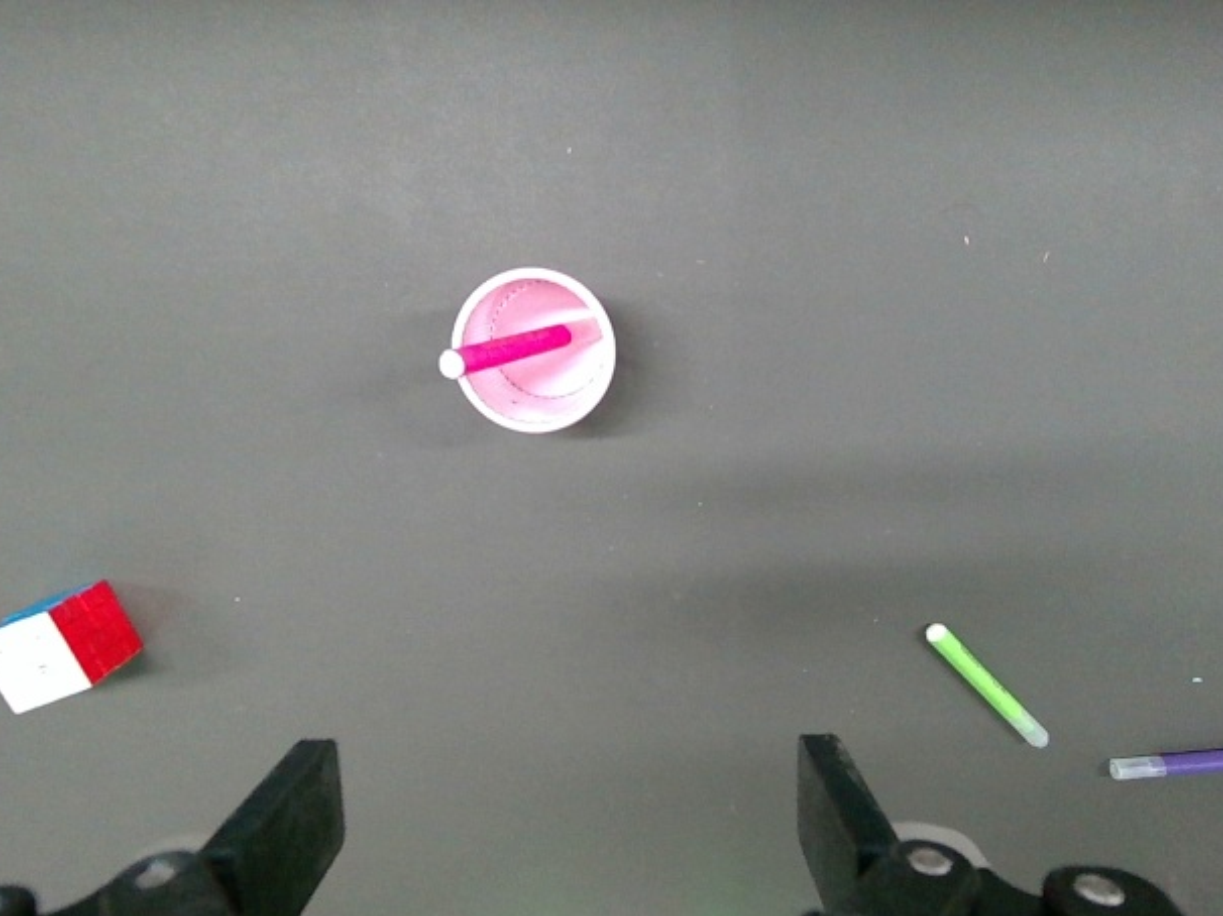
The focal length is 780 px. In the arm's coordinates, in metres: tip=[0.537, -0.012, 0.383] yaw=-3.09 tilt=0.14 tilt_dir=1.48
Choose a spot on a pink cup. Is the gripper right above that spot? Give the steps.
Pink cup: at (541, 392)
Going straight down, the gripper lands at: (617, 456)
Error right in the image ≈ -0.050 m
Error up in the image ≈ 0.047 m
Image right, in the arm's axes = (cos(yaw), sin(yaw)) = (cos(-3.09), sin(-3.09)) = (-0.999, -0.052)
Image up, in the arm's axes = (-sin(yaw), cos(yaw)) = (0.052, -0.999)
Move = error right × image right + error up × image up = -0.050 × (-0.999, -0.052) + 0.047 × (0.052, -0.999) = (0.052, -0.044) m
Goal = tip + move = (0.537, -0.012) + (0.052, -0.044) = (0.589, -0.056) m
Distance to move = √(0.052² + (-0.044)²) = 0.068 m
Lined up (within 0.02 m)? 0.068 ≥ 0.02, so no
